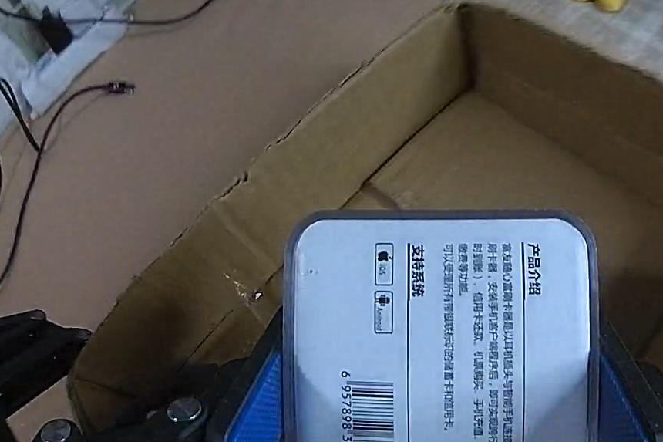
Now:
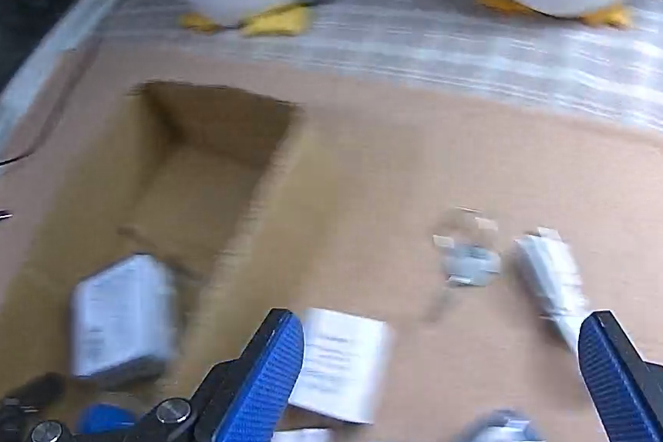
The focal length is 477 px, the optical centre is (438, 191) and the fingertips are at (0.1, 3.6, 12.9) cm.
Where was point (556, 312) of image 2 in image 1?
out of view
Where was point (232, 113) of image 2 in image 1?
[606, 95]
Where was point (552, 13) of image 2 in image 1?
out of view
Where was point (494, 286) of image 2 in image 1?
out of view
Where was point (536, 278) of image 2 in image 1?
out of view
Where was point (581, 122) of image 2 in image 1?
out of view
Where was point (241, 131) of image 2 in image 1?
[601, 119]
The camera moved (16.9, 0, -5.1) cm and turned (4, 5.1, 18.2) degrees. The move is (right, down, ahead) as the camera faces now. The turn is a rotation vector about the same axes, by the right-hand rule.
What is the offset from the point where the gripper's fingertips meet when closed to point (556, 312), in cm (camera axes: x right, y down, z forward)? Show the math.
Same point in image 1: out of view, so can't triangulate
Depth by eye ≈ 20.5 cm
Right of the camera ≈ 5.3 cm
Down from the camera ≈ 5.4 cm
Offset = (right, down, depth) - fingertips = (5.3, 5.4, 20.5) - (0.1, 3.6, 12.9) = (5.2, 1.8, 7.6) cm
If I closed now, would that point be between the fingertips? no
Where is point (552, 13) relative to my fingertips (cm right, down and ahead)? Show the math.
Same point in image 1: out of view, so can't triangulate
Depth by eye ≈ 30.0 cm
Right of the camera ≈ 7.7 cm
Down from the camera ≈ -12.1 cm
Offset = (right, down, depth) - fingertips = (7.7, -12.1, 30.0) - (0.1, 3.6, 12.9) = (7.6, -15.7, 17.1) cm
If I closed now, would that point be between the fingertips? no
